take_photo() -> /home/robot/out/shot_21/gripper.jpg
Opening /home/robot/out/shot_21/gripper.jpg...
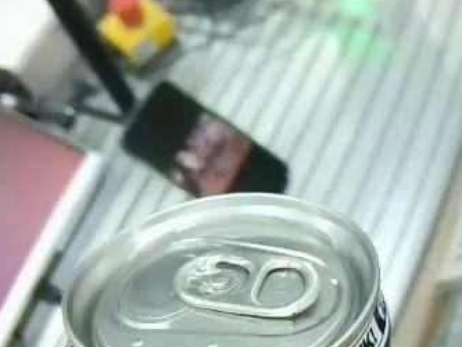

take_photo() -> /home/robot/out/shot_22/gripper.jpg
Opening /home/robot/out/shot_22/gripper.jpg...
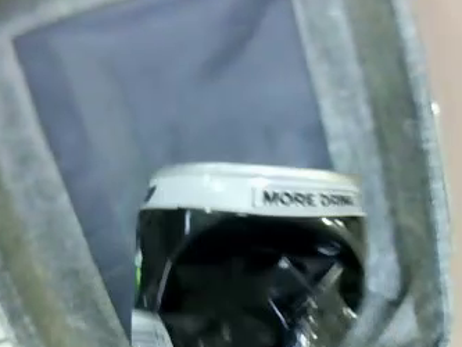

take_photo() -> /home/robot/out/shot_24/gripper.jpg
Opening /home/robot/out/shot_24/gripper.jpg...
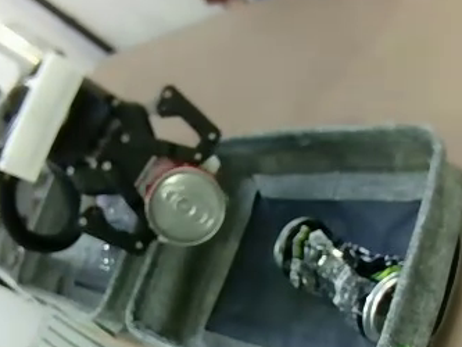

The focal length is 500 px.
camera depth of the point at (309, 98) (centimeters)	60.2
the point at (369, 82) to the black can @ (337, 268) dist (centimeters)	24.3
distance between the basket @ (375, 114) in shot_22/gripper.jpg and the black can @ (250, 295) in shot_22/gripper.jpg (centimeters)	20.6
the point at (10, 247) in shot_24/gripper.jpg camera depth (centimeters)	102.7
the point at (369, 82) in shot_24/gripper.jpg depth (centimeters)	54.1
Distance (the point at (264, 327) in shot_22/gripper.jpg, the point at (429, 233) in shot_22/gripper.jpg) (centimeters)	17.4
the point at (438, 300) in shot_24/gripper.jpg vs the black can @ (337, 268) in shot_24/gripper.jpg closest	point at (438, 300) in shot_24/gripper.jpg
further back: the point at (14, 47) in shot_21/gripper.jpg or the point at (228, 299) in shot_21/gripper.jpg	point at (14, 47) in shot_21/gripper.jpg
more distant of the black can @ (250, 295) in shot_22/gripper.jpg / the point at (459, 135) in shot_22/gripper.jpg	point at (459, 135) in shot_22/gripper.jpg
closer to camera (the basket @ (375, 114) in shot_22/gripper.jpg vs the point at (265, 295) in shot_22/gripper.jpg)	point at (265, 295) in shot_22/gripper.jpg
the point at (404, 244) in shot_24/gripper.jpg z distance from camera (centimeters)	40.1
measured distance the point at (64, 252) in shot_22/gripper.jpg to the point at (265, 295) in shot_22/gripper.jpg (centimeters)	21.2
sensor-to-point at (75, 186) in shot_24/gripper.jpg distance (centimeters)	38.3
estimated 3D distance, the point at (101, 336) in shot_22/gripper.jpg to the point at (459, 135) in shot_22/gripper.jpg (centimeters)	26.4
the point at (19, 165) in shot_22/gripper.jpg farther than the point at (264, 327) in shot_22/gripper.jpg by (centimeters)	17.2
